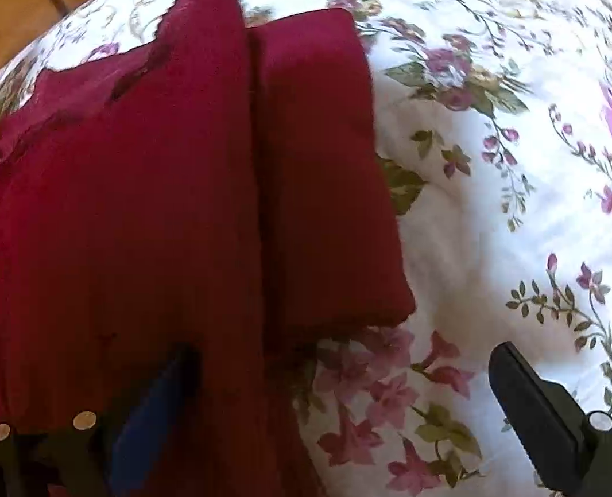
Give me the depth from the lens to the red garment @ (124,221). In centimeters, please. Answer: approximately 10.3 centimeters
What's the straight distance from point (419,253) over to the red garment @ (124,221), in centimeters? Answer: approximately 10.4 centimeters
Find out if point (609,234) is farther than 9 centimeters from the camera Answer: yes
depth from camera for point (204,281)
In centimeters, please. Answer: approximately 9.9 centimeters
